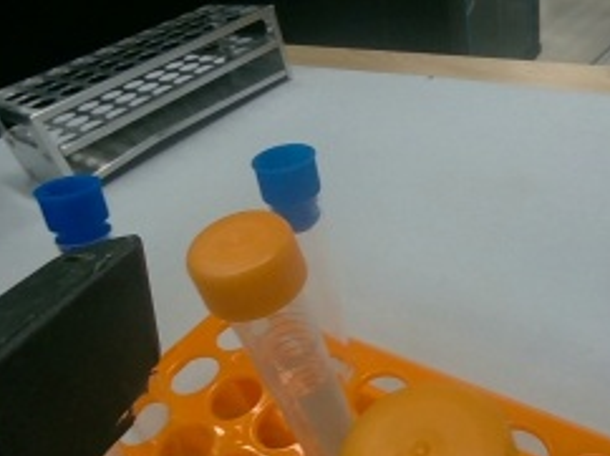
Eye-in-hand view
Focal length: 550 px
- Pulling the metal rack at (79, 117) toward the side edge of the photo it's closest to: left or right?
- left
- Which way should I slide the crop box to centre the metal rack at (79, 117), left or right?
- left
